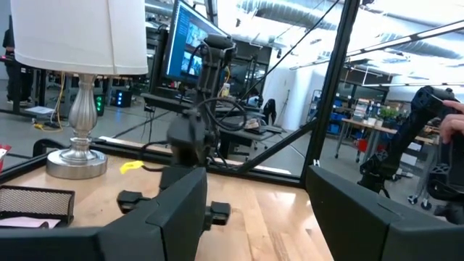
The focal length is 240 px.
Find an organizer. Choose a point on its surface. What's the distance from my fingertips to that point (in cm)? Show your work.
Where the fingertips would meet: pixel (255, 174), depth ≈ 11.0 cm
Organizer: pixel (31, 202), depth ≈ 36.7 cm
Ahead = object depth - fingertip depth = 36.7 - 11.0 = 25.7 cm
Right of the fingertips ≈ -33.0 cm
Down from the fingertips ≈ 9.1 cm
Total distance = √(ahead² + right² + down²) = √(25.7² + (-33.0)² + 9.1²) = 42.8 cm
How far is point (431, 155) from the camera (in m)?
3.180
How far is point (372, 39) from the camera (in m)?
3.809
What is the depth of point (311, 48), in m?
4.706
